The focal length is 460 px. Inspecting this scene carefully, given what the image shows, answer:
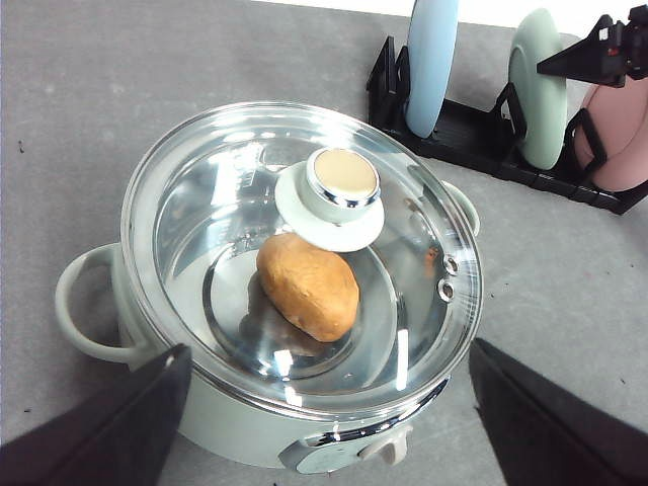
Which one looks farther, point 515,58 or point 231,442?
point 515,58

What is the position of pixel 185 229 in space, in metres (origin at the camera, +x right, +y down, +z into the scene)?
(-0.114, -0.010, 0.348)

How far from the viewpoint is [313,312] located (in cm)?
33.4

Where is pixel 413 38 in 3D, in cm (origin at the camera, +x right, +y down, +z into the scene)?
(8.7, -23.0, 52.3)

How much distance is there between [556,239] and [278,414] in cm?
50.1

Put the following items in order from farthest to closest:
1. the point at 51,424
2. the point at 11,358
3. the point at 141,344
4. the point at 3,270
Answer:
the point at 3,270 → the point at 11,358 → the point at 141,344 → the point at 51,424

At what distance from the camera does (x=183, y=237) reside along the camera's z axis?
1.149 feet

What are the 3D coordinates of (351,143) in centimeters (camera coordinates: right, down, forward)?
(1.2, -8.3, 38.3)

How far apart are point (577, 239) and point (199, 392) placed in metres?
0.557

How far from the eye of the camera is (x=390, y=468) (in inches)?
14.85

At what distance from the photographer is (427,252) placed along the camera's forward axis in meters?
0.372

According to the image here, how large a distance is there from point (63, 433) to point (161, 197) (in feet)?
0.792

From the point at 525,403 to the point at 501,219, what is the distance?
0.540m

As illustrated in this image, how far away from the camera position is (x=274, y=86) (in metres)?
0.614

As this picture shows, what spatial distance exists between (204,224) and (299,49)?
41.7 centimetres

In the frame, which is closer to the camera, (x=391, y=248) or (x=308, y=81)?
(x=391, y=248)

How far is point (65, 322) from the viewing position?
0.803ft

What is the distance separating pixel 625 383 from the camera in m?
0.506

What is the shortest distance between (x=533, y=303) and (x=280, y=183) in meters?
0.376

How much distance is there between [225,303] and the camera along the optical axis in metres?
0.372

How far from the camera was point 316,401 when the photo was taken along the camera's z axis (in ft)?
0.816

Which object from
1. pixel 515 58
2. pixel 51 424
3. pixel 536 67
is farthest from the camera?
pixel 515 58

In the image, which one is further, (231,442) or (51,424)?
(231,442)
